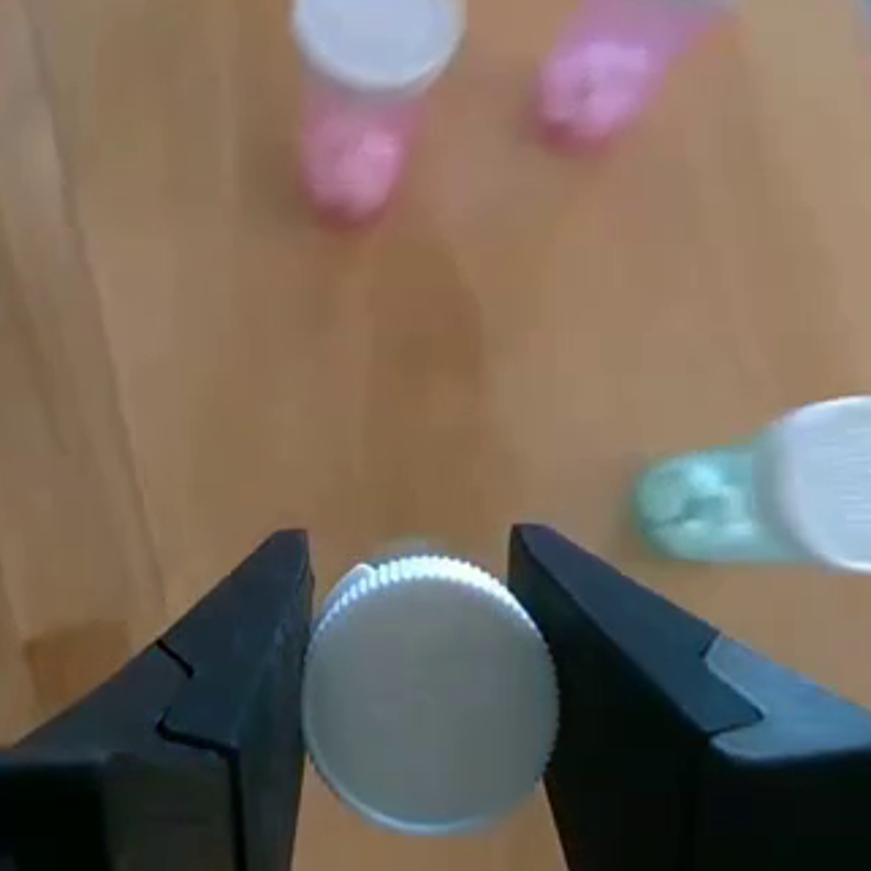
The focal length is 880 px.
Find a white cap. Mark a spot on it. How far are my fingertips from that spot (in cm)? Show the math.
Where the fingertips would meet: at (420, 564), depth: about 10.9 cm
White cap: at (430, 695), depth: about 8.7 cm
Ahead = object depth - fingertip depth = 8.7 - 10.9 = -2.2 cm
Right of the fingertips: about -0.1 cm
Down from the fingertips: about 0.9 cm
Straight-line distance = sqrt(ahead^2 + right^2 + down^2) = sqrt((-2.2)^2 + (-0.1)^2 + 0.9^2) = 2.4 cm
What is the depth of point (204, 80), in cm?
20.0
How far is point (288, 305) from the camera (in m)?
0.192
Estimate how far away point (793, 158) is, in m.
0.208
